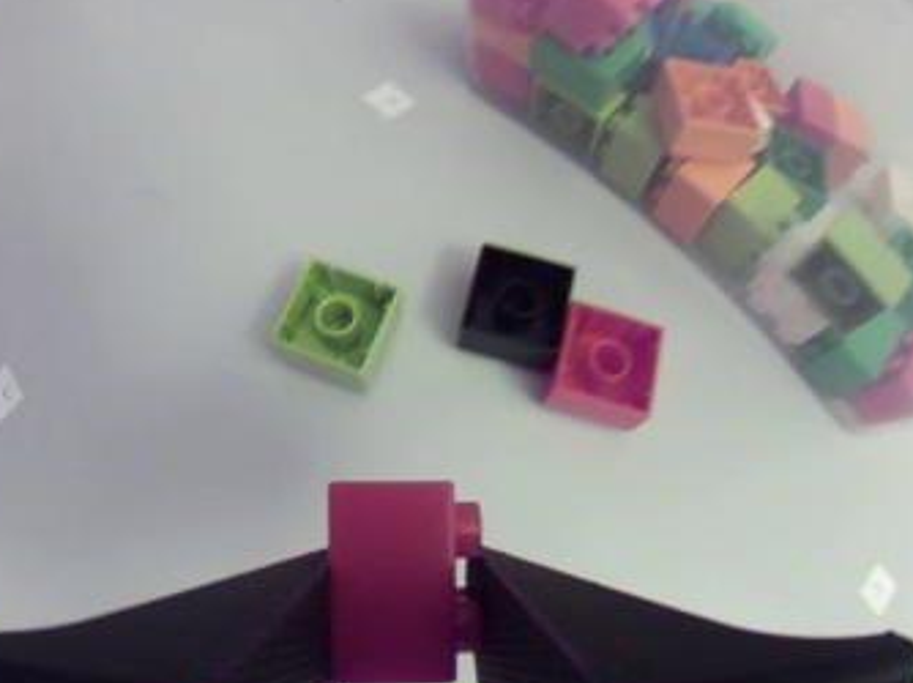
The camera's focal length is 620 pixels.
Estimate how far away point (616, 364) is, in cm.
19.1
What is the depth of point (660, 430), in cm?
20.2
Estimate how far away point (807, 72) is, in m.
0.117
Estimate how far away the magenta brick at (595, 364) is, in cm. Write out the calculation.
Actual span ≈ 3.3 cm
Edge pixels: (557, 354), (655, 381)
Span in the image = √((655 − 557)² + (381 − 354)²) = 102 px
Distance = focal length × actual span ÷ span in the image = 620 × 3.3 ÷ 102 = 20.1 cm
